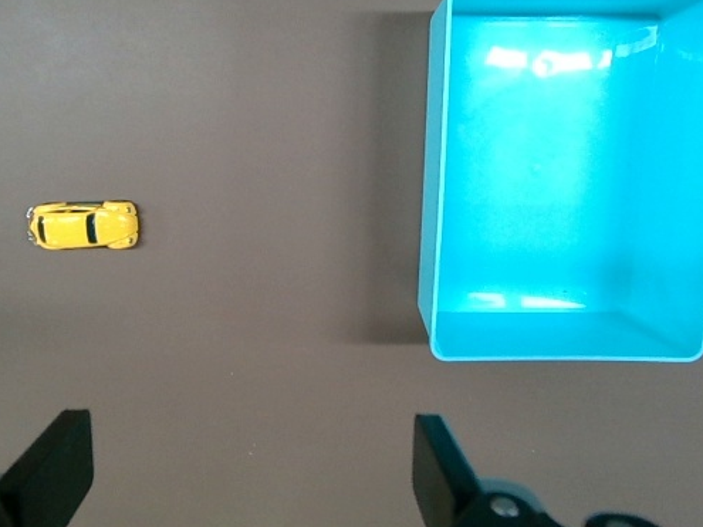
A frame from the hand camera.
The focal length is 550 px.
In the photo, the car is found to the left of the gripper.
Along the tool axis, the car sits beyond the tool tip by 37.4 centimetres.
